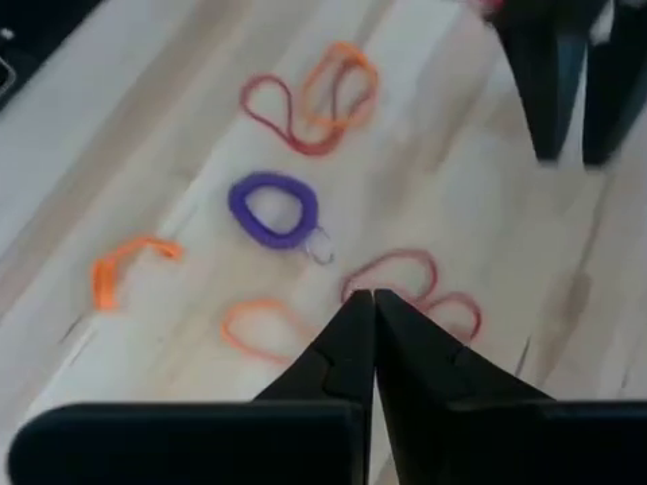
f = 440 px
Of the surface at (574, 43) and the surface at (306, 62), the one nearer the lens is the surface at (574, 43).
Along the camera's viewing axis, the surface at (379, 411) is 233 millimetres out.
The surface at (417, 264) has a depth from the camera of 259 millimetres.
